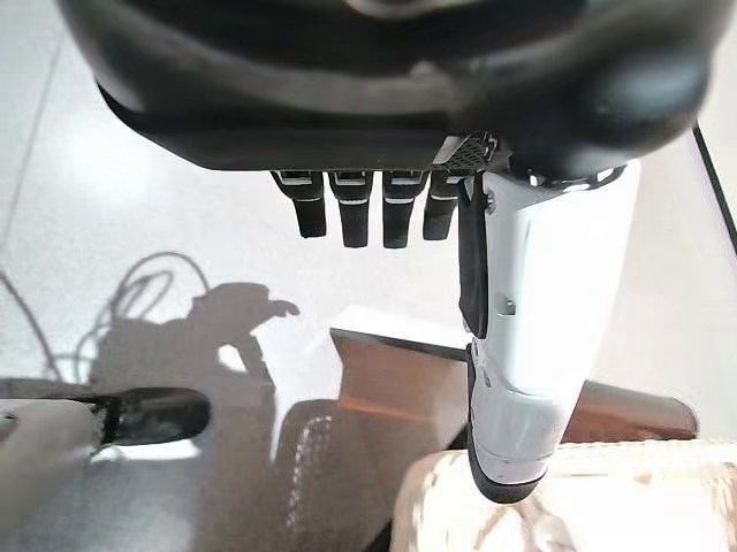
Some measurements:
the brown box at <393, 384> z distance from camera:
616 millimeters
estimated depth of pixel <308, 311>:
581 millimeters
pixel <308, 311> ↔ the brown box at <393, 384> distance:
186 millimeters
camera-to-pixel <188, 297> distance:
506 millimeters
